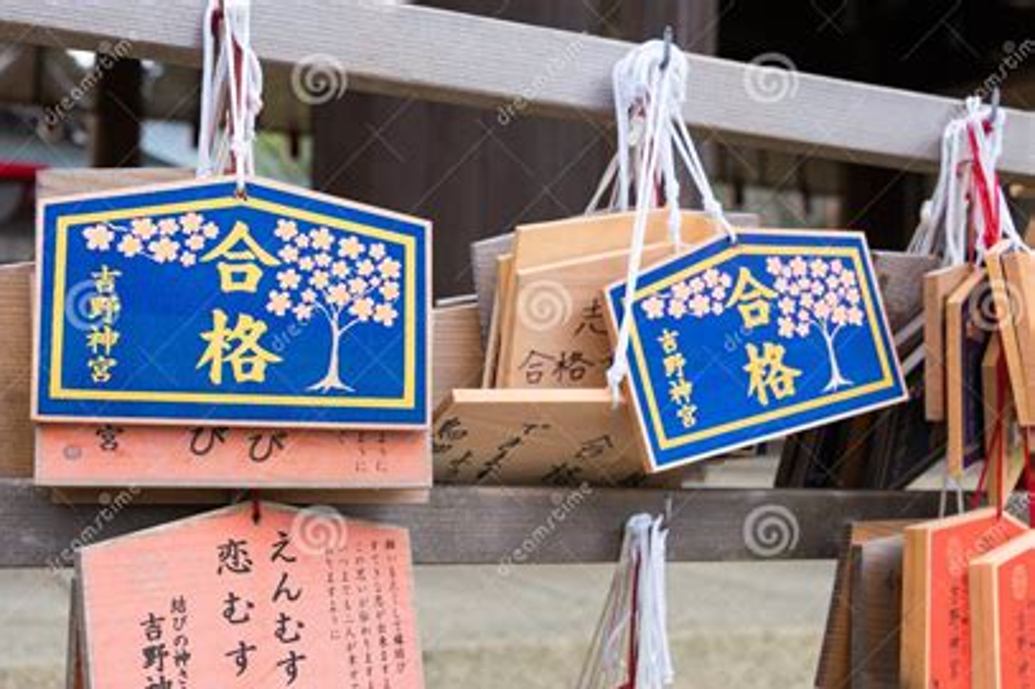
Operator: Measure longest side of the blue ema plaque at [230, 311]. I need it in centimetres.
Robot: I'd put the blue ema plaque at [230, 311] at 13.8 centimeters.
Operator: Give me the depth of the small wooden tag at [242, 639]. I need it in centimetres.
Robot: Depth: 73.8 centimeters.
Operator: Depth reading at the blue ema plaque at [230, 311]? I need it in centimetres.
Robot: The camera is 71.3 centimeters from the blue ema plaque at [230, 311].
